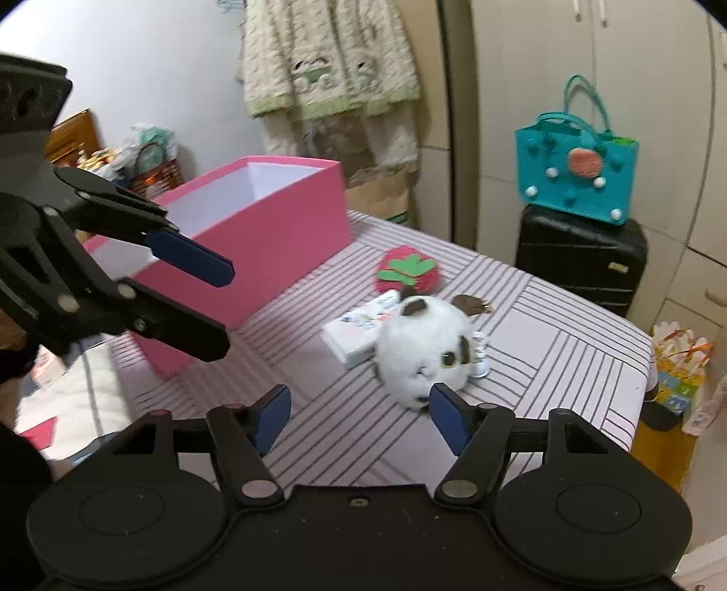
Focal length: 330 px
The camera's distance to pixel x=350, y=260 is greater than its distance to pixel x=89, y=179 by 255 millimeters.
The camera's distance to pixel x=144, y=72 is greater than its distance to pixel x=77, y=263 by 815 millimeters.
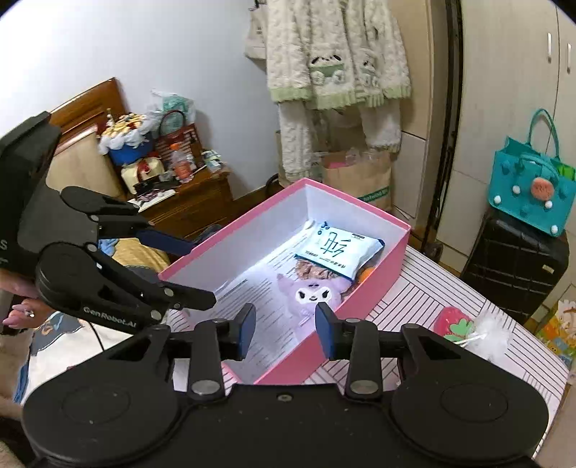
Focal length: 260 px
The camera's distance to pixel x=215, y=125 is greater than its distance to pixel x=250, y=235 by 867 millimeters.
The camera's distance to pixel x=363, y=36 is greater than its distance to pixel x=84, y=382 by 657 millimeters.
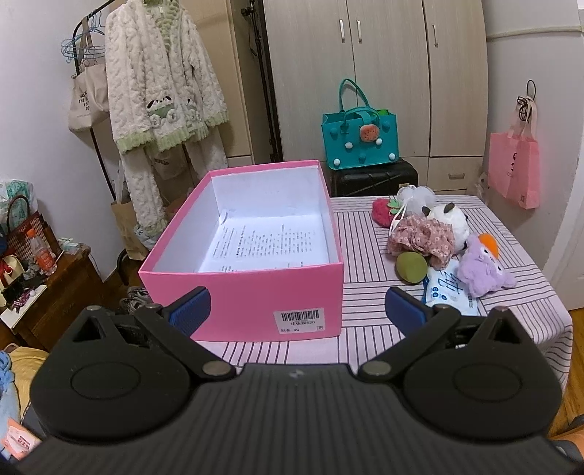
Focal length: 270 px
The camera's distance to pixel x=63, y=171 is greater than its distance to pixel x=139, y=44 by 295 millimeters.
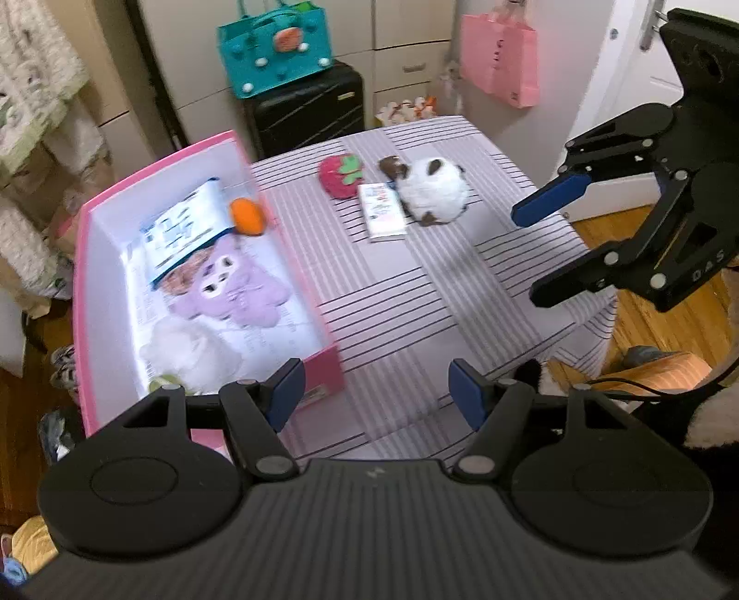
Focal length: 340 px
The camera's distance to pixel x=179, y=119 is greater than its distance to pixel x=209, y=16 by 224 millimeters.
